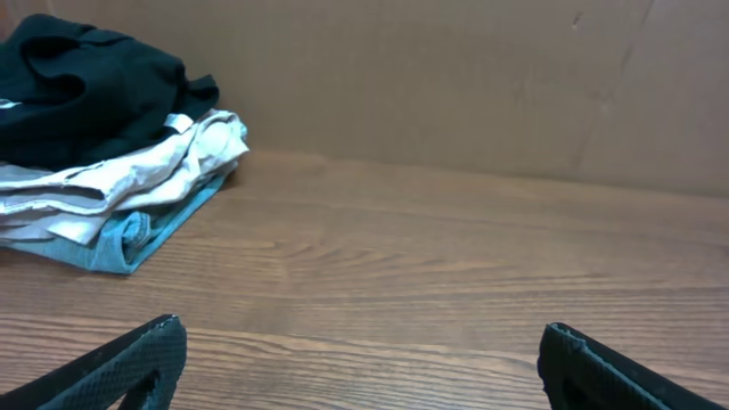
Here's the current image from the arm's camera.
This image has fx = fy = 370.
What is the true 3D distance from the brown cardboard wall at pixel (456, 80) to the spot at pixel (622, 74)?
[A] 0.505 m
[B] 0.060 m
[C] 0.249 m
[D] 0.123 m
[C]
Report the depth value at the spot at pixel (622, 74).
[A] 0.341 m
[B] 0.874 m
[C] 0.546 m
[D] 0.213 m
[C]
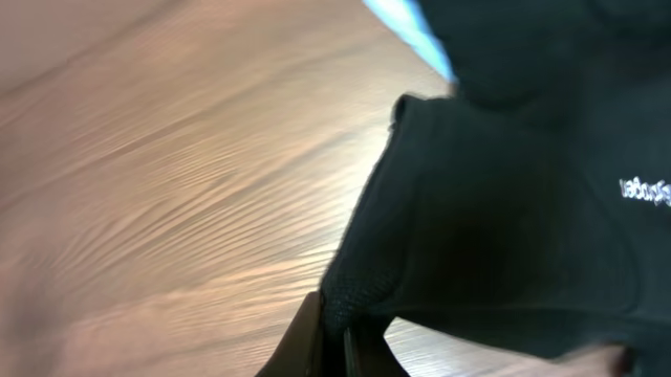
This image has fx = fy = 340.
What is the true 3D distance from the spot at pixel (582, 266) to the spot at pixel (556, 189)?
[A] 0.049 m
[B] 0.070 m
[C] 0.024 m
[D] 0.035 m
[B]
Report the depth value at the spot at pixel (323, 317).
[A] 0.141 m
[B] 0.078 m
[B]
